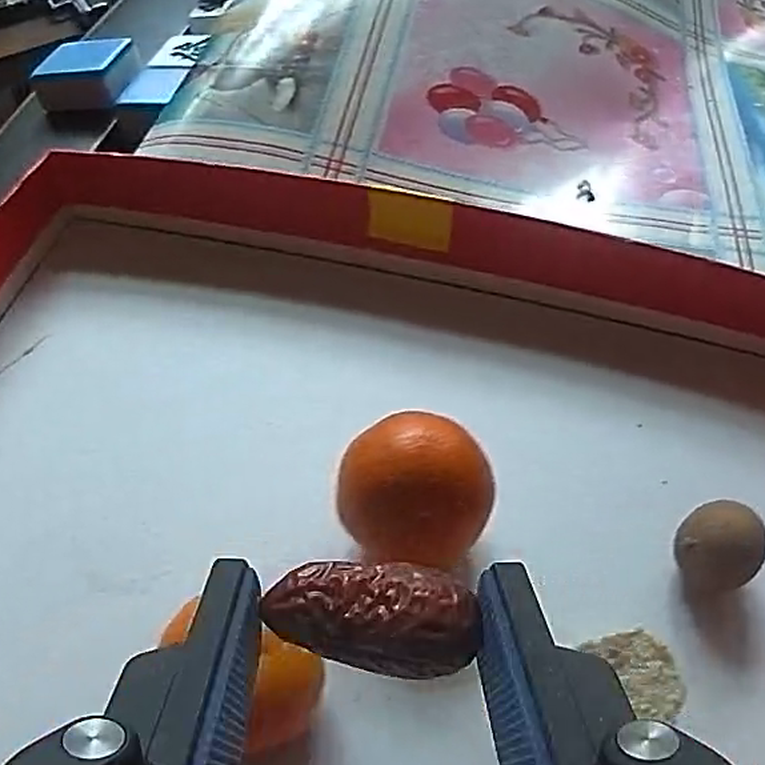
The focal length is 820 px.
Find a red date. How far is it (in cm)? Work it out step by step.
Location: (372, 617)
Edges: (361, 669), (381, 563)
Apparent span = sqrt((381 - 361)**2 + (669 - 563)**2) = 108 px
Real span ~ 1.6 cm
Depth = focal length * real span / apparent span = 820 * 1.6 / 108 = 12.1 cm
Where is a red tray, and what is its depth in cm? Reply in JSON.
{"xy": [456, 251], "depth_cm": 23.9}
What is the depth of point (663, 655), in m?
0.16
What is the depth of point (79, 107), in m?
0.33
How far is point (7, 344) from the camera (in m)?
0.24
